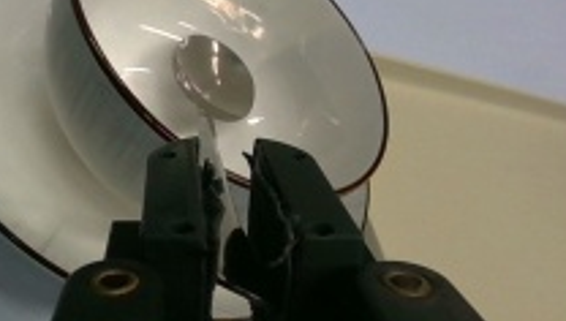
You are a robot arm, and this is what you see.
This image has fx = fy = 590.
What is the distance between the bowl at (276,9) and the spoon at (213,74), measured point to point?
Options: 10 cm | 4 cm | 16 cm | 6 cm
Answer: 4 cm
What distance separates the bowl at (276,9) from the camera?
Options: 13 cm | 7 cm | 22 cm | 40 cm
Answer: 22 cm
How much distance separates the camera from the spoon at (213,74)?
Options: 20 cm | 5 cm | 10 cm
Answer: 20 cm
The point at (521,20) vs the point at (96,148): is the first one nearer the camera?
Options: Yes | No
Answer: No
